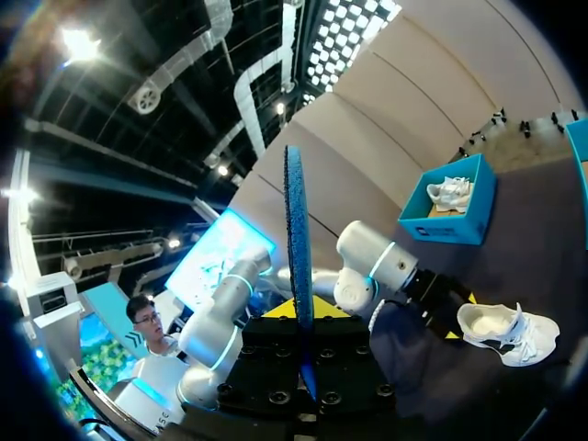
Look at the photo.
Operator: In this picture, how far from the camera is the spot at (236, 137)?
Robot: 5.76 m
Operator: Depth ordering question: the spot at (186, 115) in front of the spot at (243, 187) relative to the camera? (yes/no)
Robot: no
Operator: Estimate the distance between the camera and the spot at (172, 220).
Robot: 5.49 m
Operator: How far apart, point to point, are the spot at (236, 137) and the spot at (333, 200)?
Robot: 5.39 m
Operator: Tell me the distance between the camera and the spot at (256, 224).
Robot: 2.04 m
